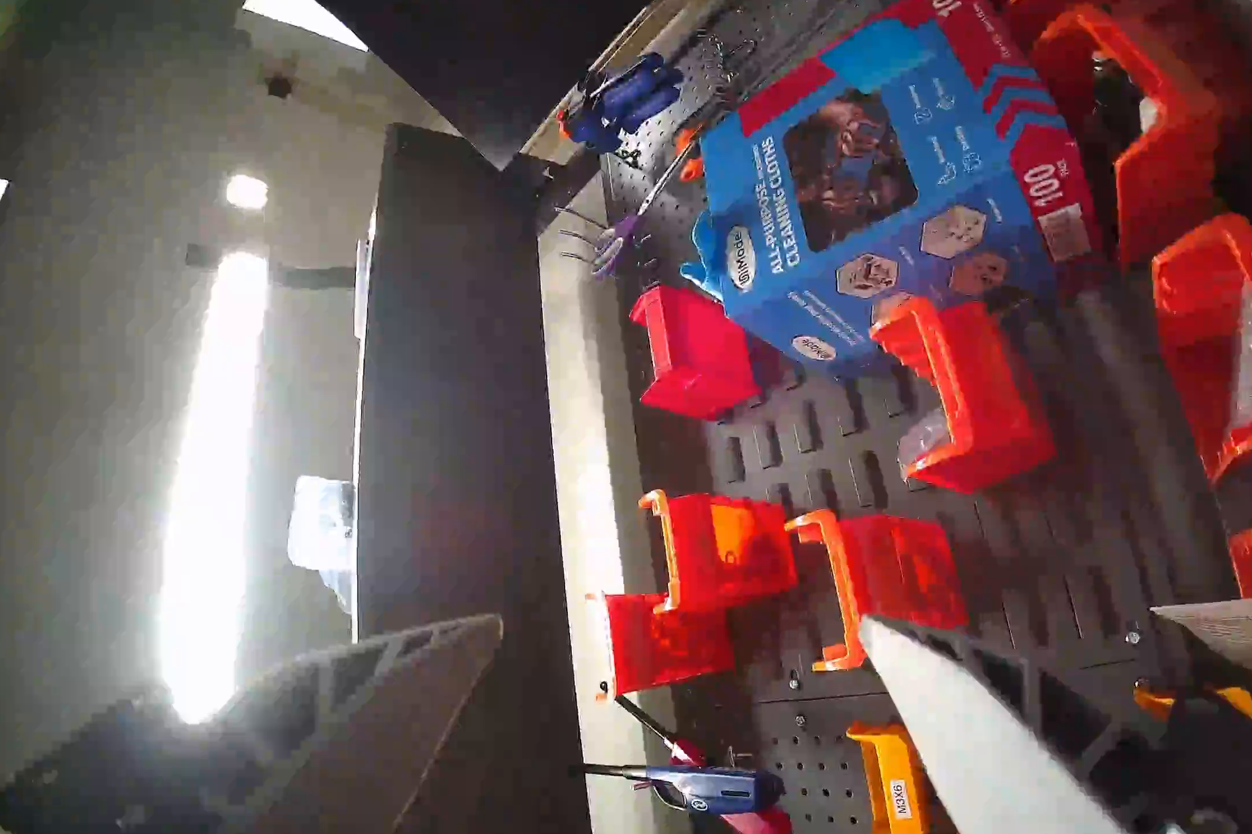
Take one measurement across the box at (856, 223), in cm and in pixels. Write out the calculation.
Physical size ≈ 23.4 cm
Edges: (725, 308), (1050, 98)
Size in the image = √((1050 - 725)² + (308 - 98)²) = 387 px
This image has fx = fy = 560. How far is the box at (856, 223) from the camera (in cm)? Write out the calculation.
Distance from the camera = focal length · physical size / size in the image = 560 · 23.4 / 387 = 33.9 cm
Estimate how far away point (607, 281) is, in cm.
107.3
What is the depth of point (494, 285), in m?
0.909
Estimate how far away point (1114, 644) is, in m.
0.366
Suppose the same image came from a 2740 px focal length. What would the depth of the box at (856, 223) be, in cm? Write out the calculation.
Distance from the camera = focal length · physical size / size in the image = 2740 · 23.4 / 387 = 165.7 cm
